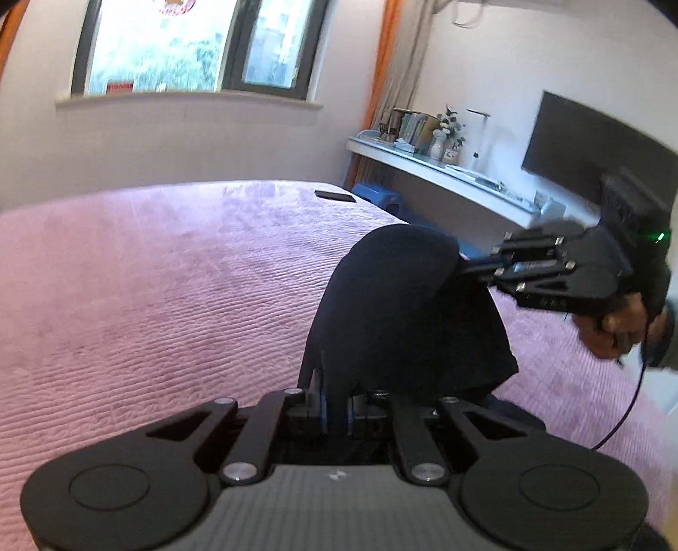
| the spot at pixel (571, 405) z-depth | 42.5 cm |
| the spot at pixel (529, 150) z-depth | 158.6 cm |
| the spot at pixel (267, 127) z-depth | 176.1 cm |
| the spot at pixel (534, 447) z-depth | 5.8 cm |
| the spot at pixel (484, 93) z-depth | 176.9 cm |
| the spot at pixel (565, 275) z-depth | 19.4 cm |
